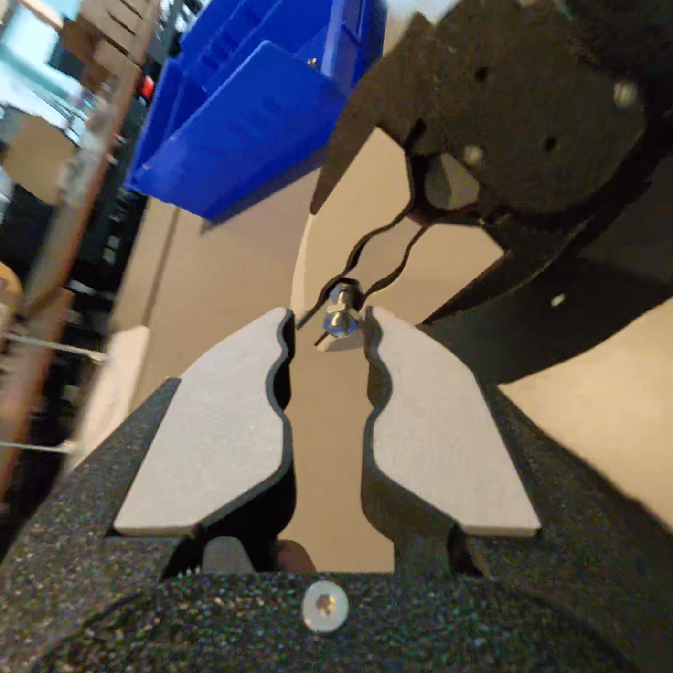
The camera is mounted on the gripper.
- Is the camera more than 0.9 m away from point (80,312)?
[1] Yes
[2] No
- 1
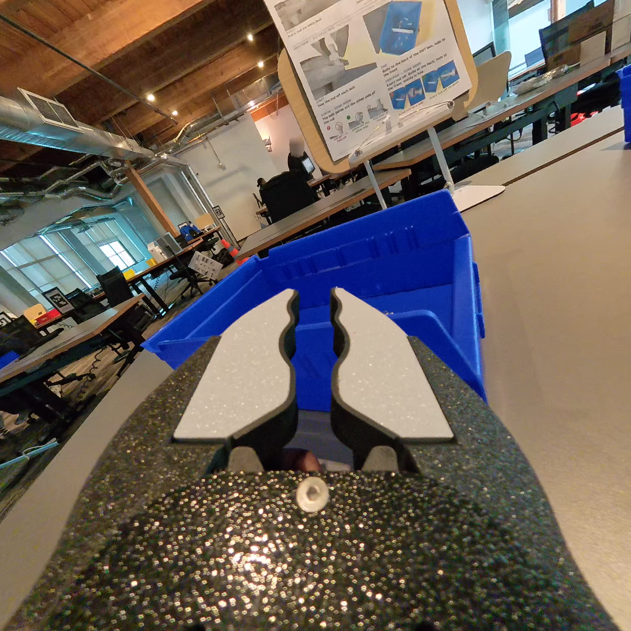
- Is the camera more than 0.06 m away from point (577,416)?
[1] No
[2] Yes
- 2
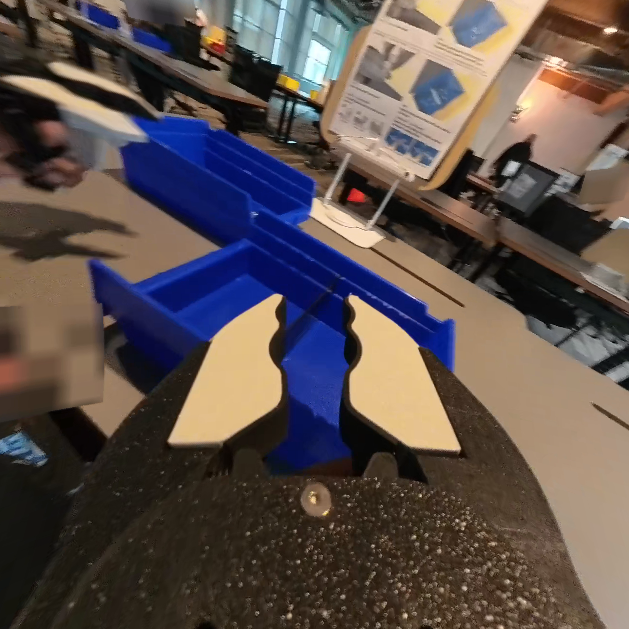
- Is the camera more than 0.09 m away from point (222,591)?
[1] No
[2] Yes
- 1
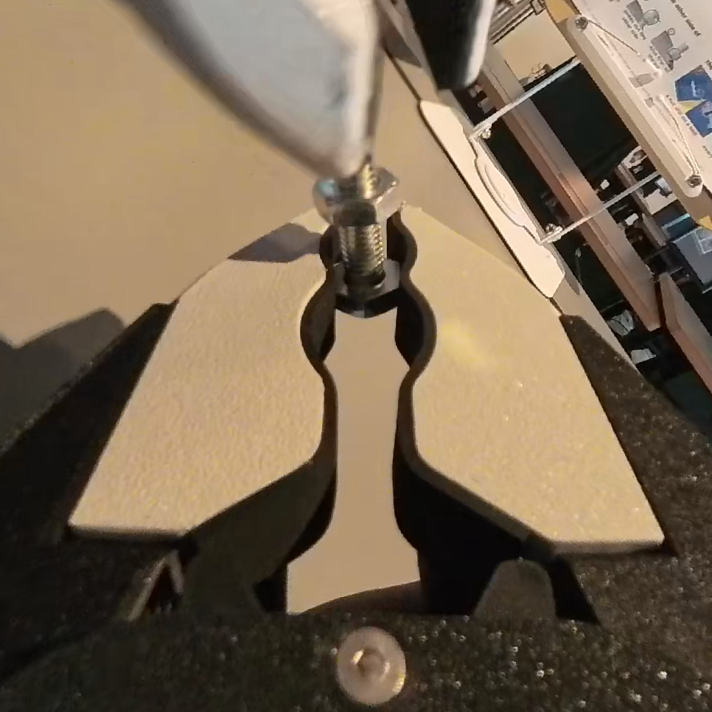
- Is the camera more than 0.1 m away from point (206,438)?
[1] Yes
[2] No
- 2
